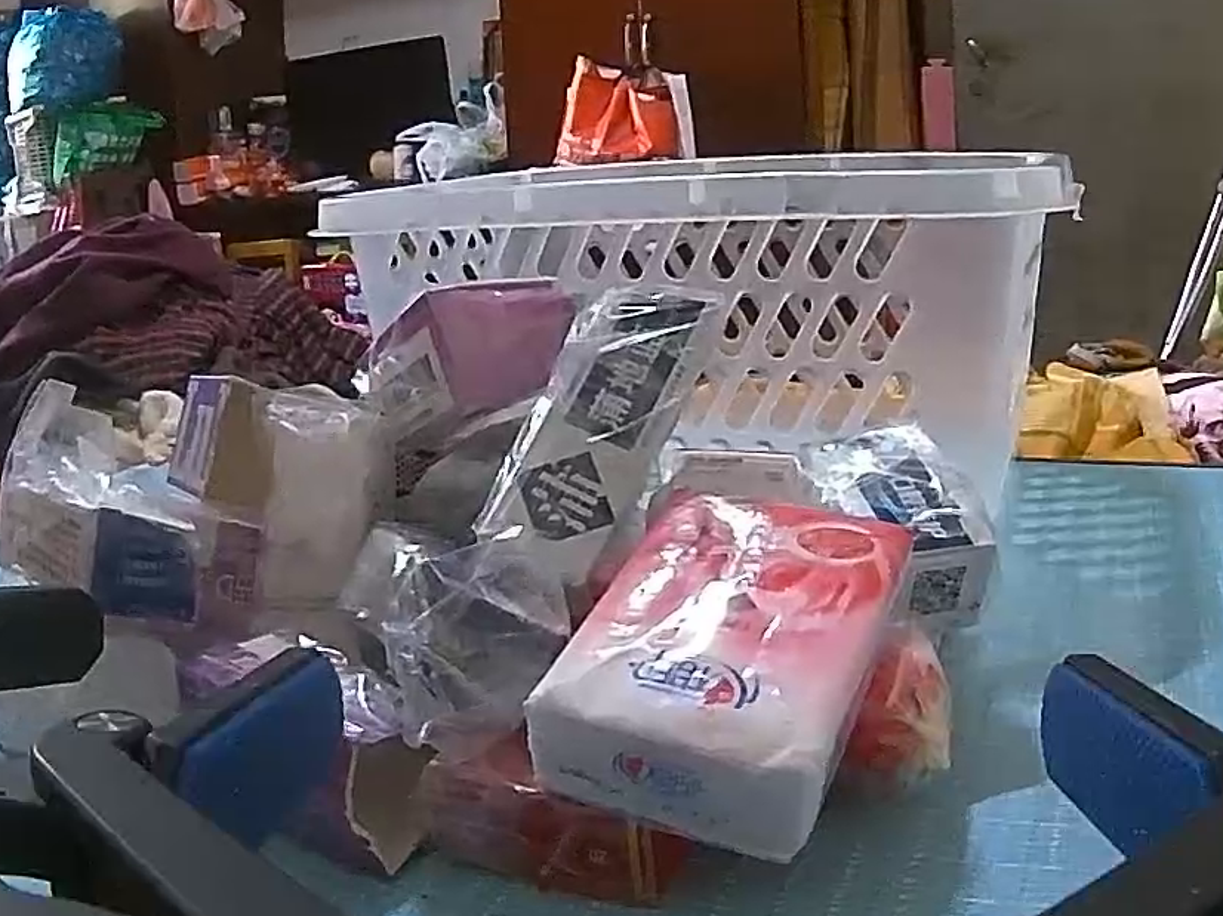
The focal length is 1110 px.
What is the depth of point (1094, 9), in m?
2.54
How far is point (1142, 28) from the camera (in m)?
2.51
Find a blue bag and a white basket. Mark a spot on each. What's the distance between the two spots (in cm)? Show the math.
Blue bag: pixel (62, 55), depth ≈ 283.0 cm
White basket: pixel (877, 283), depth ≈ 34.3 cm
Gap across the image ≈ 222.0 cm
Depth gap = 283.0 - 34.3 = 248.7 cm
Distance = √(gap across the image² + depth gap²) = √(222.0² + 248.7²) = 333.4 cm
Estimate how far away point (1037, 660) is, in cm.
29.2
